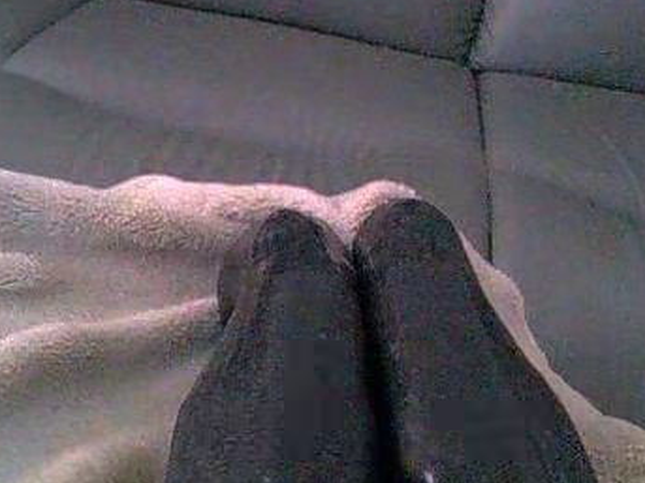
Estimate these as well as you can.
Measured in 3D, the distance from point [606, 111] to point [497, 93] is 0.13m.
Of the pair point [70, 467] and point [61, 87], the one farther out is point [61, 87].
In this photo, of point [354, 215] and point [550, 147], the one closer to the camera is point [354, 215].
